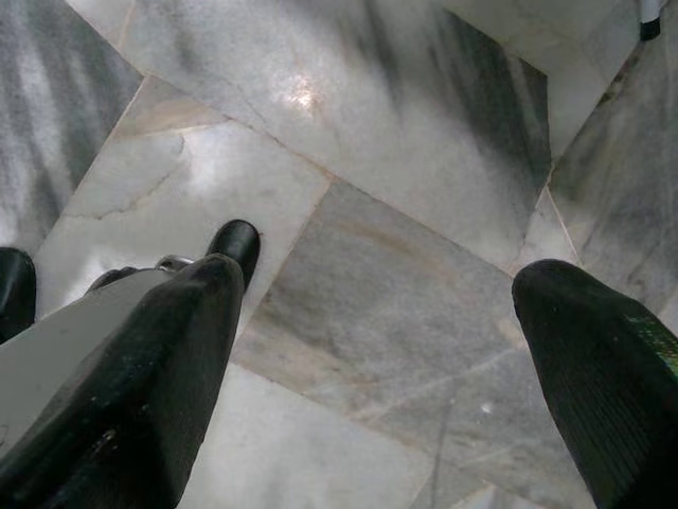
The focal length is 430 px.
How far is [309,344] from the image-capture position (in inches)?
25.35

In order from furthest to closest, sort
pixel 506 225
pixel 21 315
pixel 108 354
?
pixel 506 225, pixel 21 315, pixel 108 354

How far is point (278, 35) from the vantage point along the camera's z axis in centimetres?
61.9

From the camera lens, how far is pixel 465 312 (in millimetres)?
679

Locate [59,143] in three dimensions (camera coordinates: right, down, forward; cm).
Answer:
(-38.1, -14.1, 58.1)

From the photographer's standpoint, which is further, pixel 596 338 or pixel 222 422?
pixel 222 422

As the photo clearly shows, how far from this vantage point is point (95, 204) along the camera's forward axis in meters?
0.589

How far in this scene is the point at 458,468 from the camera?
69.3cm

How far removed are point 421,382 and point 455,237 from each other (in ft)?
0.766

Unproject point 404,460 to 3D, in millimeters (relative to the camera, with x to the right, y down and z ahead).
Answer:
(101, 337, 678)

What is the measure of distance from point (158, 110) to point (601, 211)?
70.9 centimetres

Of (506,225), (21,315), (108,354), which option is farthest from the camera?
(506,225)

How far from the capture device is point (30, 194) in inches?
22.72

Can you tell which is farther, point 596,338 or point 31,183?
point 31,183

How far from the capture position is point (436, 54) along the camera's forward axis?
0.654m

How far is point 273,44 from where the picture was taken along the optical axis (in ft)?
2.030

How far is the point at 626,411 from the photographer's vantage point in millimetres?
63

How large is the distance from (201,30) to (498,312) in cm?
61.3

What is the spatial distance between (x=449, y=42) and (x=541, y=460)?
69.3cm

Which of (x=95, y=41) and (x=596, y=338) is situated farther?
(x=95, y=41)

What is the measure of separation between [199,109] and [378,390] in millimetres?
493

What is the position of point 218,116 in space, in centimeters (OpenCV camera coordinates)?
(-17.3, -18.7, 61.1)

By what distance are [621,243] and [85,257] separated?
2.740 feet
